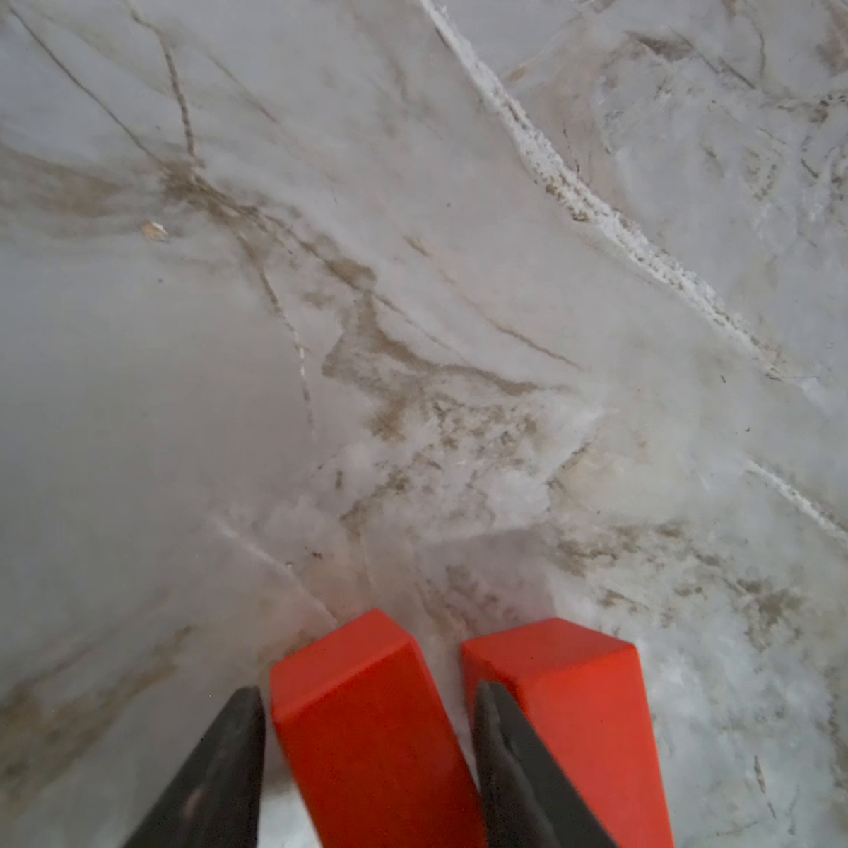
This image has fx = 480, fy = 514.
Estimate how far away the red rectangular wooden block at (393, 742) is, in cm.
8.2
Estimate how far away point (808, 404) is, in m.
0.159
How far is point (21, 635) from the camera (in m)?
0.102
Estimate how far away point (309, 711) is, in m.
0.084
